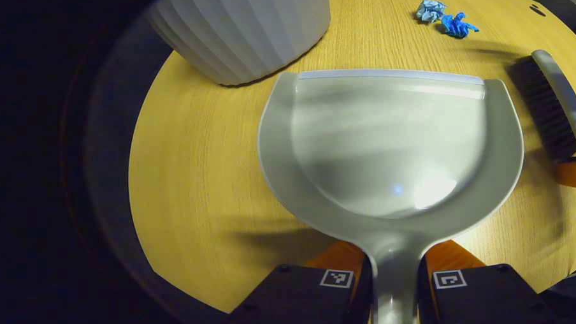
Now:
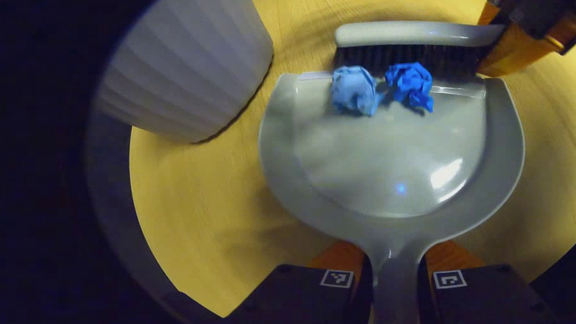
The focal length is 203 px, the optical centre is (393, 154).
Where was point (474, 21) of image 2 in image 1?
[521, 53]
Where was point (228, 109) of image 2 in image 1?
[268, 64]
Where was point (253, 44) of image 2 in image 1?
[314, 14]
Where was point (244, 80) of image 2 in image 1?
[294, 43]
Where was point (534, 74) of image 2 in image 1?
hidden
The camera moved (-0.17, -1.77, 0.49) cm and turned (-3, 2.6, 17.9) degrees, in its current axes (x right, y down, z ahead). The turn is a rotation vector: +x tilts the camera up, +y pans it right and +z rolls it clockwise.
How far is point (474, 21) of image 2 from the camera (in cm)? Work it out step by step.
Same point in image 1: (521, 53)
Lens distortion: too large to triangulate
Estimated depth ≈ 21.6 cm
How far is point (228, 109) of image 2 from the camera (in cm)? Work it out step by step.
Same point in image 1: (268, 64)
Lens distortion: too large to triangulate
Estimated depth ≈ 14.8 cm
